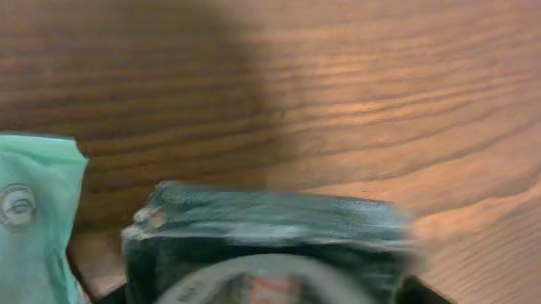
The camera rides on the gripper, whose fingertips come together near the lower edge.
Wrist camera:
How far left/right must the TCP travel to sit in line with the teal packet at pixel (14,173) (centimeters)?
Approximately 7.0 cm left.
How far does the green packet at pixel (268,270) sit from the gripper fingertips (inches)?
1.0 in away.
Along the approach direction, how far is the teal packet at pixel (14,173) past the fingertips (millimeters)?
11 mm forward.
